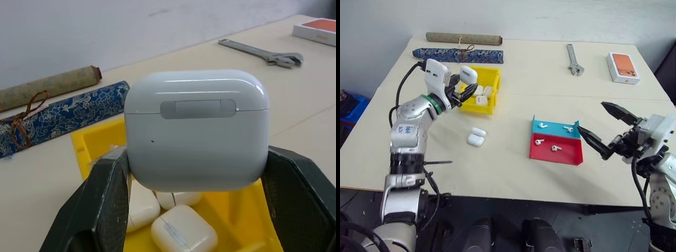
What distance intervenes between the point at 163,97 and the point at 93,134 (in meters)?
0.203

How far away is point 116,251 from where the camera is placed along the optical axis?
7.1 cm

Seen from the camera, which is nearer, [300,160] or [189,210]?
[300,160]

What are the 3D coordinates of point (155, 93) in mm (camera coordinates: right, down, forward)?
(-4, -11, 86)

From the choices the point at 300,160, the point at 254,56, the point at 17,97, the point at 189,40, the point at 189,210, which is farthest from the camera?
the point at 189,40

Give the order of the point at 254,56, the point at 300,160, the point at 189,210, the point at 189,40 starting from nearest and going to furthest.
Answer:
the point at 300,160 < the point at 189,210 < the point at 254,56 < the point at 189,40

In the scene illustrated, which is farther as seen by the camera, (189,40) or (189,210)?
(189,40)

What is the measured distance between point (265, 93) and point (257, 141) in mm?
17

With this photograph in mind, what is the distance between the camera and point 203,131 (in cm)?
8.6

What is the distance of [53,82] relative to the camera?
54.4 cm

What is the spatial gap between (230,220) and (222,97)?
0.591 feet

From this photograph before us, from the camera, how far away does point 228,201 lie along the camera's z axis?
0.230m

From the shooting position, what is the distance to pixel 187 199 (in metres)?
0.246

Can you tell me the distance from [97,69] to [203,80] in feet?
1.733

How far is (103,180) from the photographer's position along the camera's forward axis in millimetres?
73

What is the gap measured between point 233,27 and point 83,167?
76.4cm

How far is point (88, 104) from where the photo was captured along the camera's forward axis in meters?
0.433

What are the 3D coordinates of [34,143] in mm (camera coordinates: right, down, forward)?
(-221, 29, 403)

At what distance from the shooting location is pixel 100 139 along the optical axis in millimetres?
275

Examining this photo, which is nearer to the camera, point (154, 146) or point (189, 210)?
point (154, 146)

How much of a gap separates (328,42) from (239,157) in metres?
0.727

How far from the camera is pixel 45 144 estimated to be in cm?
40.7

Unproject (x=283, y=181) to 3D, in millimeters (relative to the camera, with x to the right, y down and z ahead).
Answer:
(37, 18, 78)
